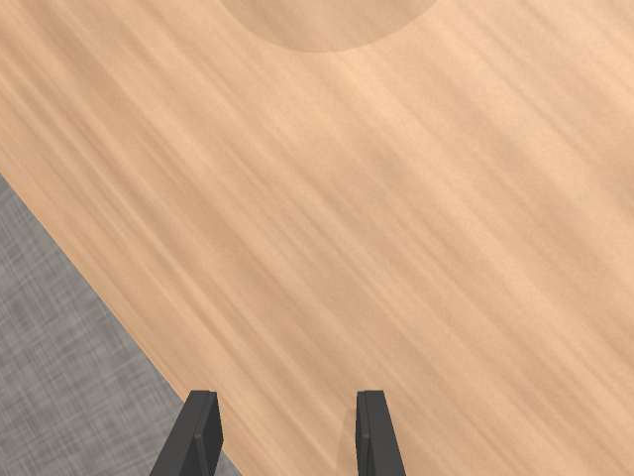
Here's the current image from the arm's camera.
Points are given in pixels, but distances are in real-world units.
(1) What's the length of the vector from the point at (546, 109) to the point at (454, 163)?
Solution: 0.9 in.
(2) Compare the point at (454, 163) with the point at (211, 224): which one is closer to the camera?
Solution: The point at (454, 163).
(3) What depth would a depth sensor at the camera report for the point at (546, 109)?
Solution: 3.5 in.
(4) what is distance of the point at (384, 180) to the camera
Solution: 4.1 in.
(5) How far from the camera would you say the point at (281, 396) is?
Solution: 4.8 in.
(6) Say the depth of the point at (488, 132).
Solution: 3.7 in.
